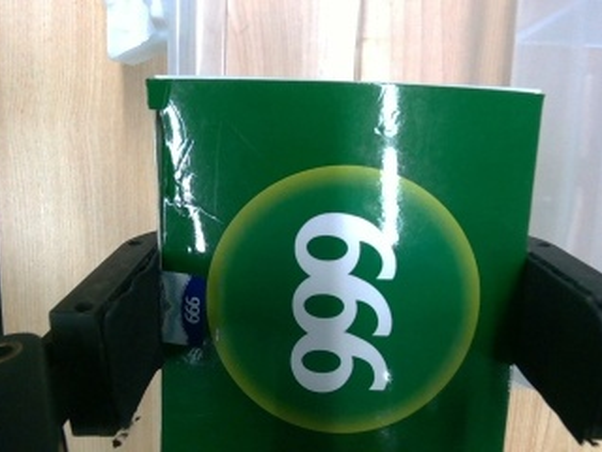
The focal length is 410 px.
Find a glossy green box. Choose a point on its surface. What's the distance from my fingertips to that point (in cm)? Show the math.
Where the fingertips would meet: at (327, 249), depth ~ 11.2 cm
Glossy green box: at (348, 274), depth ~ 8.0 cm
Forward = object depth - fingertip depth = 8.0 - 11.2 = -3.2 cm
Right of the fingertips ~ 0.2 cm
Down from the fingertips ~ 0.3 cm
Straight-line distance = sqrt(forward**2 + right**2 + down**2) = sqrt((-3.2)**2 + 0.2**2 + 0.3**2) = 3.2 cm
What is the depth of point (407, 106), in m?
0.076
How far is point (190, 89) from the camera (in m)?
0.077
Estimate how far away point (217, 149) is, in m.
0.078
